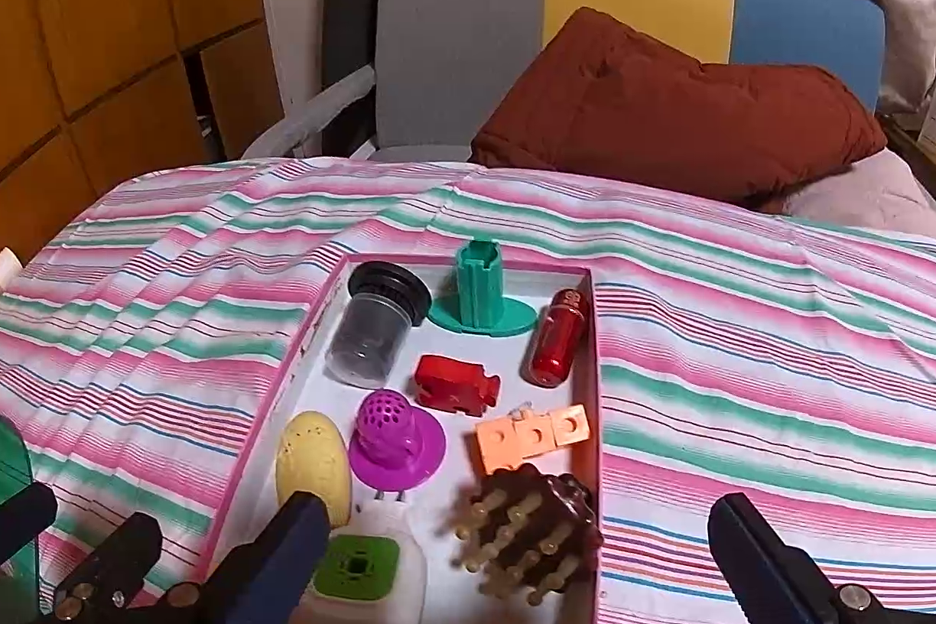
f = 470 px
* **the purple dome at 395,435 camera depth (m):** 0.23
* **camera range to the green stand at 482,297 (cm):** 30
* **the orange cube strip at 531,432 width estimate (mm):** 27
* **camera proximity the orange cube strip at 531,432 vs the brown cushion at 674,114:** orange cube strip
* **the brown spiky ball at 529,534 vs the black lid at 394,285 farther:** black lid
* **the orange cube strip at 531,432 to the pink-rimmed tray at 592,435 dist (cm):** 3
